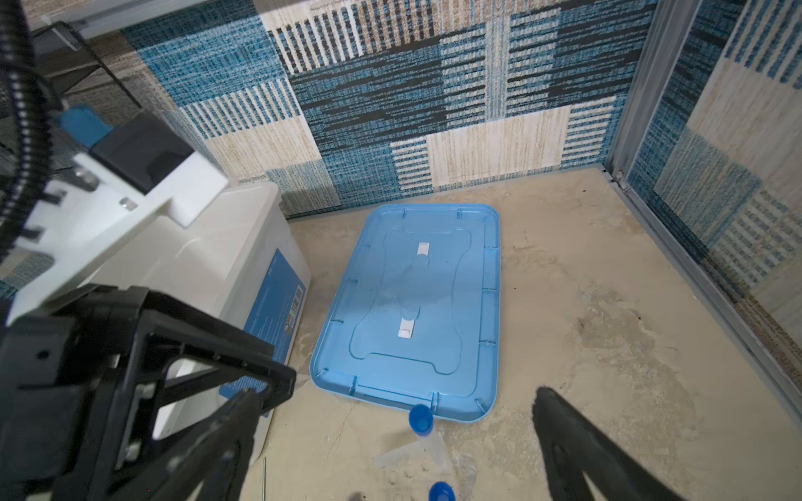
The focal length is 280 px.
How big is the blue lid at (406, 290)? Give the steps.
True size: about 33.7 cm
Opposite edges: (402, 408), (410, 204)
Size in pixels = sqrt((410 - 402)^2 + (408 - 204)^2) = 204 px
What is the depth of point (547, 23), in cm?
41.2
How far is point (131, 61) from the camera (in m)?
0.454
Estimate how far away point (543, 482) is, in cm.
27.5
